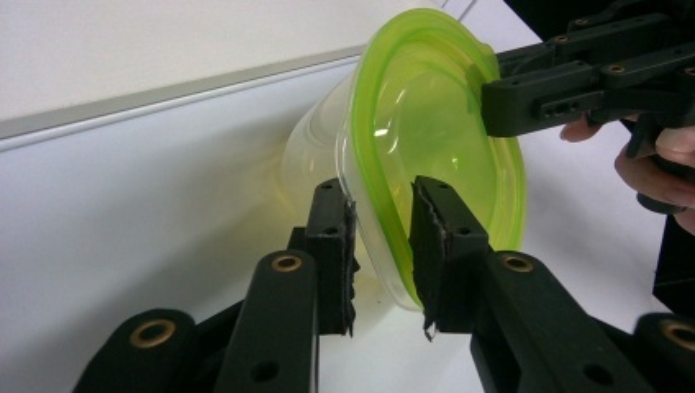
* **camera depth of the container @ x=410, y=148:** 4.8 inches
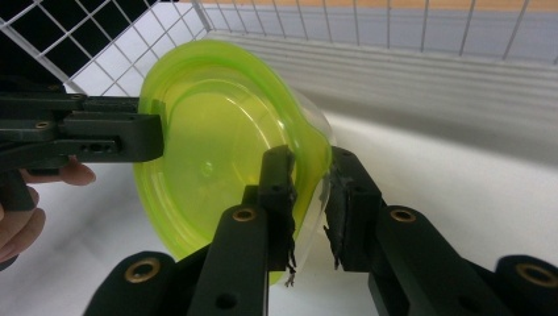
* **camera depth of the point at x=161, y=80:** 5.3 inches
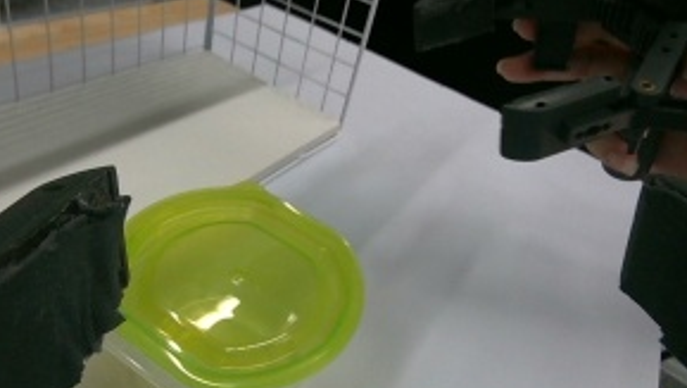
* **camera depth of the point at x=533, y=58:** 10.6 inches
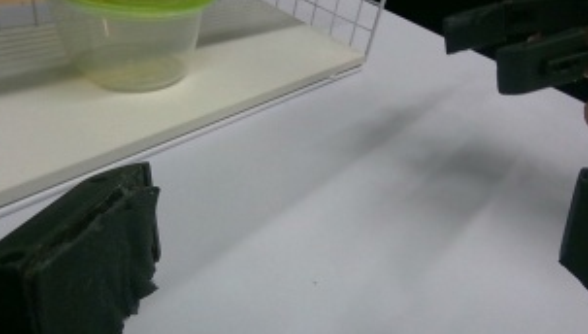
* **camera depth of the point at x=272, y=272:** 8.3 inches
